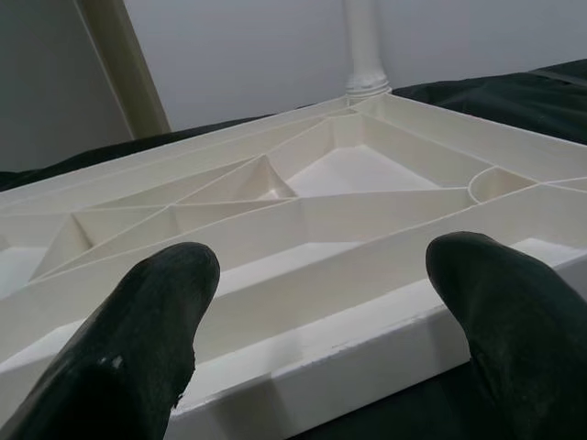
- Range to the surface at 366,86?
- The depth is 43.0 centimetres.
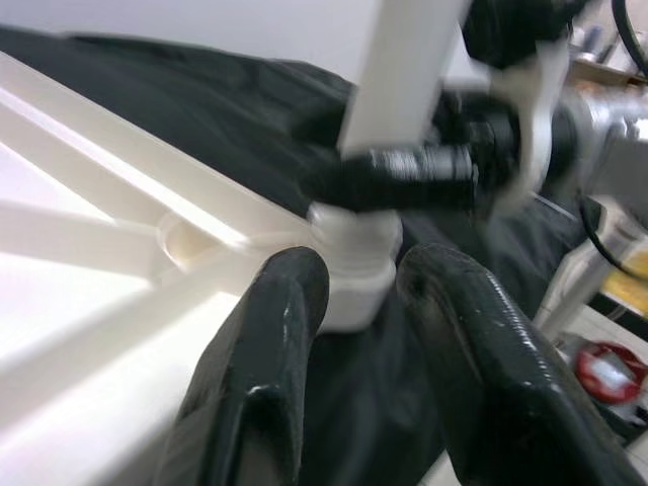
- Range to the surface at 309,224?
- The depth is 22.3 centimetres.
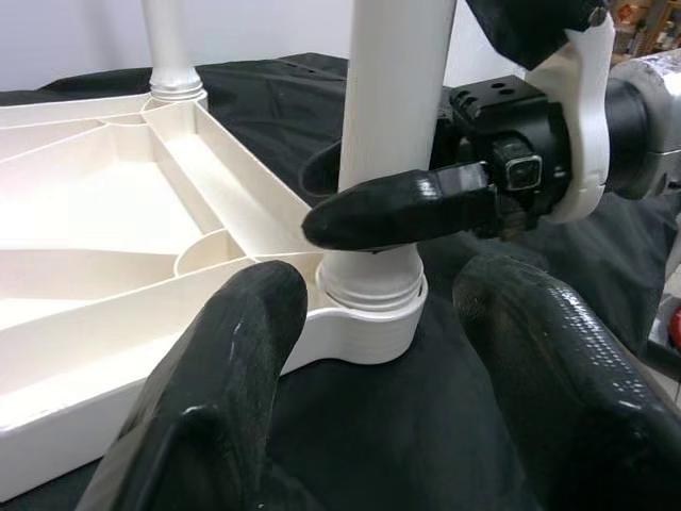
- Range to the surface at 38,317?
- The depth is 15.4 centimetres.
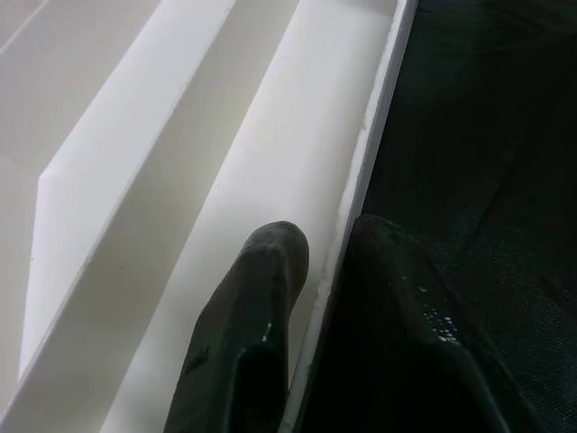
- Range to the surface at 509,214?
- The depth is 12.0 centimetres.
